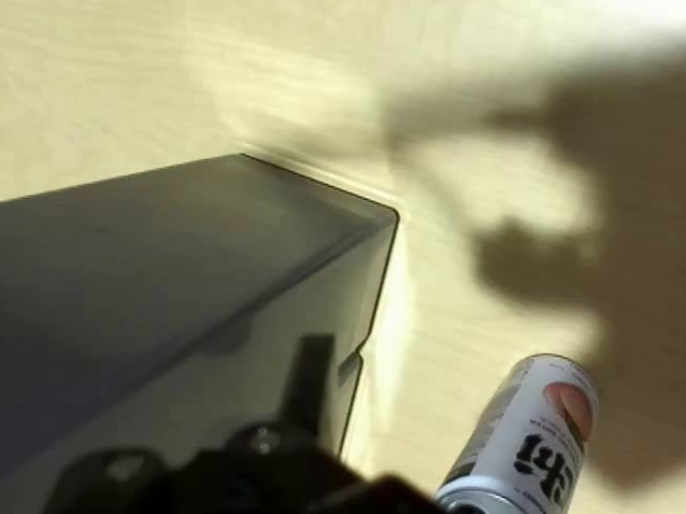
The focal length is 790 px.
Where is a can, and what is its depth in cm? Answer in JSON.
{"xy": [504, 491], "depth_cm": 32.7}
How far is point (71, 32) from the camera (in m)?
0.511
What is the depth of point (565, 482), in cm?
35.9
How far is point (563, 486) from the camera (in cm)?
35.5
